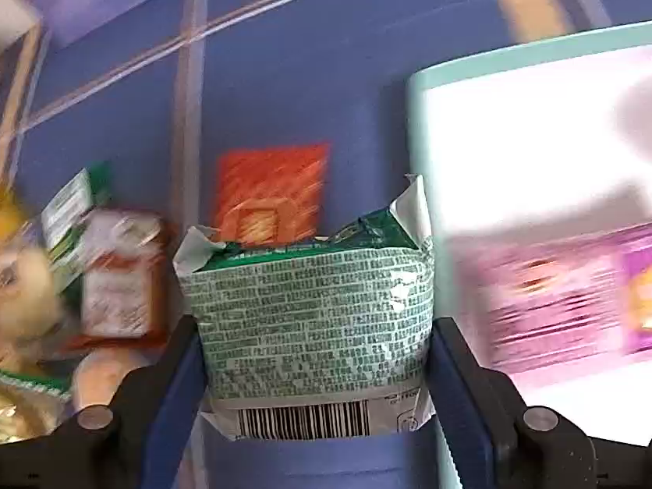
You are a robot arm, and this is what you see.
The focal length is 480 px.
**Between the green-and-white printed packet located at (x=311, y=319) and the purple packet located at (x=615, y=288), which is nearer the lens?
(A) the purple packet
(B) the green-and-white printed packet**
B

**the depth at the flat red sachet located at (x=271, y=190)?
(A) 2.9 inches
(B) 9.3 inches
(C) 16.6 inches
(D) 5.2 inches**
B

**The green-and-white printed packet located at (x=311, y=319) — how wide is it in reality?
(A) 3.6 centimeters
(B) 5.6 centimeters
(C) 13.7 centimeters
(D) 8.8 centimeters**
B

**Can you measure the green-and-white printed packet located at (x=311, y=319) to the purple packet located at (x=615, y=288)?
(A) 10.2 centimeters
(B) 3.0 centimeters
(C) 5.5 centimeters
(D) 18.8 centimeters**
A

